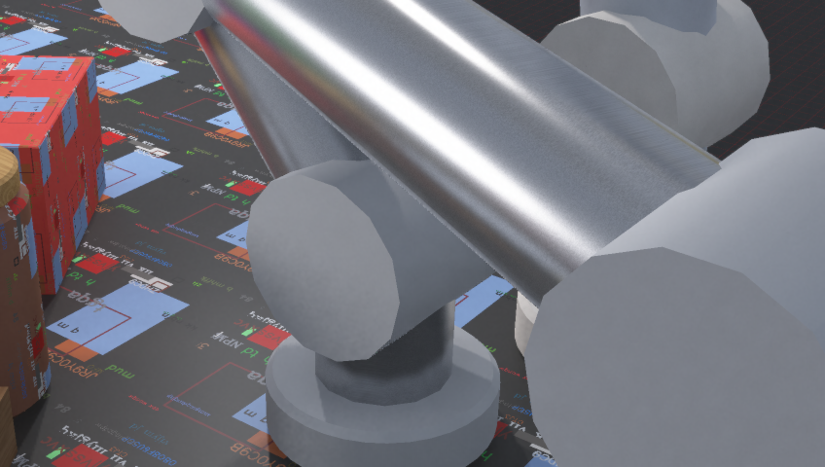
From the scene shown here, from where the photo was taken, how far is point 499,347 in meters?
0.754

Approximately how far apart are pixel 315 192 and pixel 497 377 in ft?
0.524

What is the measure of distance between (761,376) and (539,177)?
4.27 inches

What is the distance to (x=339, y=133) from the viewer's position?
59.5 cm

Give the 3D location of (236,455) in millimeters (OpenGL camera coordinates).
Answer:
(-92, -116, -653)

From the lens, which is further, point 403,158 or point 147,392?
point 147,392

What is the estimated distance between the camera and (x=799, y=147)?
1.227ft

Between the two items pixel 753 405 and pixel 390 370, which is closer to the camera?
pixel 753 405

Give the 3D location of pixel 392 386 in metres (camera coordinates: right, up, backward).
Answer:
(-0.010, -0.078, -0.633)

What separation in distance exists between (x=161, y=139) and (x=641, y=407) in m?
0.743

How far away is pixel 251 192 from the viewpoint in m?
0.936

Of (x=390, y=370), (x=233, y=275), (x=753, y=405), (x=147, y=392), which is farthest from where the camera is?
(x=233, y=275)

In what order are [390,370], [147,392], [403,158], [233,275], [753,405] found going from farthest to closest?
1. [233,275]
2. [147,392]
3. [390,370]
4. [403,158]
5. [753,405]

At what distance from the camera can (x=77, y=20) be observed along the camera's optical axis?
128.3cm

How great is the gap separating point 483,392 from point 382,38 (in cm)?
24.8

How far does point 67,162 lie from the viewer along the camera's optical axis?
0.816m

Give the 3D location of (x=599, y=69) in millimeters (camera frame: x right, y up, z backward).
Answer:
(96, 84, -639)

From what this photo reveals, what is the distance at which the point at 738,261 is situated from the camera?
308 millimetres

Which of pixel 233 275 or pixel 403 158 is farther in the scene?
pixel 233 275

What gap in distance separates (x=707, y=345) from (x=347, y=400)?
34.6cm

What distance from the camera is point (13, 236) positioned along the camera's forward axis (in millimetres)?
632

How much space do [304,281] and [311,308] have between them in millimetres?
14

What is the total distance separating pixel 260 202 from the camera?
60.4cm
